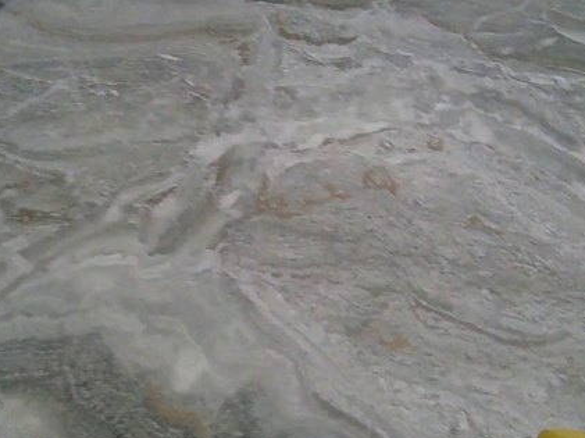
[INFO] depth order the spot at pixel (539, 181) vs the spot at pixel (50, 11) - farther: the spot at pixel (50, 11)
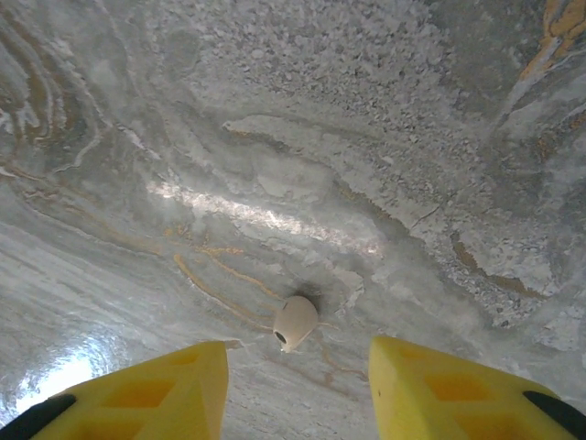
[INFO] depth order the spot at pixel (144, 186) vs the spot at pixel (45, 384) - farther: the spot at pixel (45, 384)
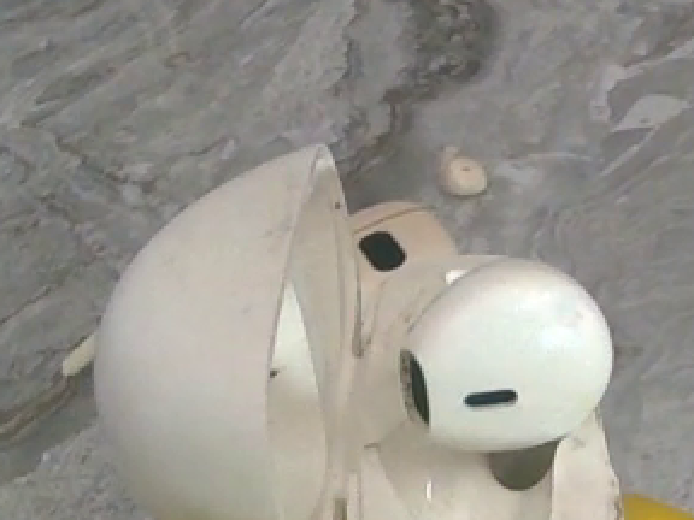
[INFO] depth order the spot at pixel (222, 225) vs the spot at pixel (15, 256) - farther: the spot at pixel (15, 256)
